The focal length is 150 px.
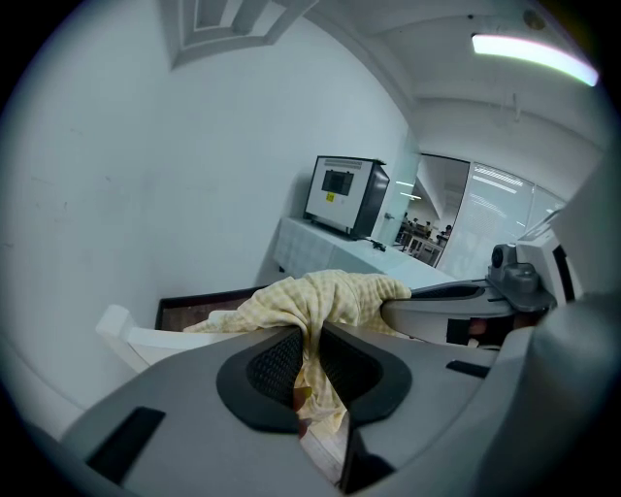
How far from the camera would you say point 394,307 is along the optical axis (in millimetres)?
112

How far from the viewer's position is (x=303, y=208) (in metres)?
1.214

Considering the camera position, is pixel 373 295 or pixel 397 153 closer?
pixel 373 295

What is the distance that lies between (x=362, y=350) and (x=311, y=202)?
1.025 meters

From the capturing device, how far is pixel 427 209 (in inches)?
113.04

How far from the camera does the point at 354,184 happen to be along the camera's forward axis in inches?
31.00

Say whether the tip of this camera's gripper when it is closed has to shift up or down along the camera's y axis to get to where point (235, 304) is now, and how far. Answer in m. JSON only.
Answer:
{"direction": "down", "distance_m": 0.420}

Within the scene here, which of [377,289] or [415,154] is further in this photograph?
[415,154]

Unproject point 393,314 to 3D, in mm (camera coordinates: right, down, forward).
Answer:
(72, 54, 109)

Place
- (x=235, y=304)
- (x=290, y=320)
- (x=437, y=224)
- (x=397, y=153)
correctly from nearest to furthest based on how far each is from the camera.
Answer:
1. (x=290, y=320)
2. (x=235, y=304)
3. (x=397, y=153)
4. (x=437, y=224)

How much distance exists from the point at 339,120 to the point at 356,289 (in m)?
1.476

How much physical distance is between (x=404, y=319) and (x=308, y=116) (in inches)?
51.57

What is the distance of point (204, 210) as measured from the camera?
79.1cm

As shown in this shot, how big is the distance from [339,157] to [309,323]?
98.0cm

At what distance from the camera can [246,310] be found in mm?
106

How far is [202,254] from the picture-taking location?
2.928 ft

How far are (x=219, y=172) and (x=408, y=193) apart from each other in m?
2.785

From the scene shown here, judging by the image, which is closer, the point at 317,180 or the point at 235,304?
the point at 317,180

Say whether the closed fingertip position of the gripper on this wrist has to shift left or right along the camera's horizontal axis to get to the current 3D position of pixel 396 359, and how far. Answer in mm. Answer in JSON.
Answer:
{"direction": "right", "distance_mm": 32}

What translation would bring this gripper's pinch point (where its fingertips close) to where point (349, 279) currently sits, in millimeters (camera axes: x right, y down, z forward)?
(29, -27, 20)

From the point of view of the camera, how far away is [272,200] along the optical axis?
103.5 cm

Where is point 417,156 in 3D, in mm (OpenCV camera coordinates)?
(1884, -1625, 1945)

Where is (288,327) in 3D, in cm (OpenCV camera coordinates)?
(-1.5, 5.5, 9.7)

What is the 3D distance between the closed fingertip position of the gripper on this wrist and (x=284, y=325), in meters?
0.028

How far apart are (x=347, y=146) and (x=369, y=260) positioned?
1.163 metres

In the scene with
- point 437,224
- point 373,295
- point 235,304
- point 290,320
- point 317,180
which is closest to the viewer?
point 290,320

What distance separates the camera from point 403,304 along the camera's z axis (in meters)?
0.105
